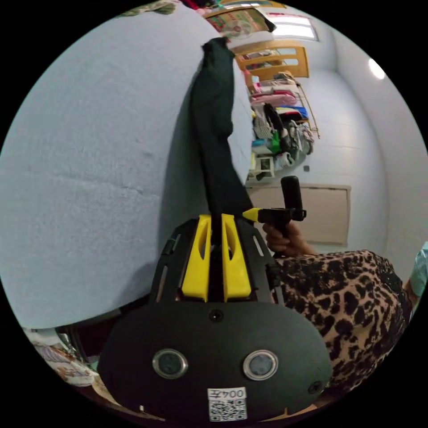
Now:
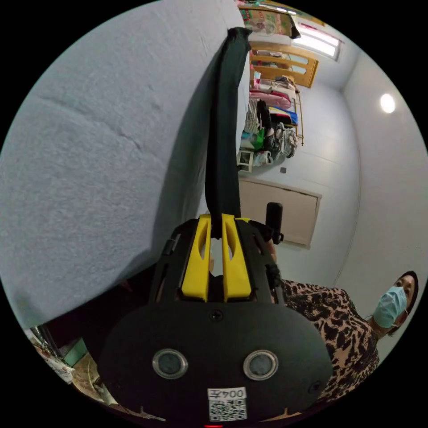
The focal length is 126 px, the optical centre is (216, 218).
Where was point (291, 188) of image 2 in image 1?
[318, 186]
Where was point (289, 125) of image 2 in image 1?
[300, 121]
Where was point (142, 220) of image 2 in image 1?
[155, 246]
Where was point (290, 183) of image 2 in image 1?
[316, 180]
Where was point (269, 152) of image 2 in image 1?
[288, 153]
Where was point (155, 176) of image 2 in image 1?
[160, 211]
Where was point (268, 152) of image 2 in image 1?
[287, 153]
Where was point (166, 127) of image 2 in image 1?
[161, 169]
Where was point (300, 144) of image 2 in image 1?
[316, 138]
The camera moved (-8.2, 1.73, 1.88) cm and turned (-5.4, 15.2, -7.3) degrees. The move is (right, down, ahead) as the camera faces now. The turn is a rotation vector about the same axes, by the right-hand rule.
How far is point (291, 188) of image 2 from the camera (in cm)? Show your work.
In image 1: (318, 186)
Lens distortion: too large to triangulate
Depth by eye ≈ 277.5 cm
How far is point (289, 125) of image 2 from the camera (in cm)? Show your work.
In image 1: (300, 121)
Lens distortion: too large to triangulate
Depth by eye ≈ 210.7 cm
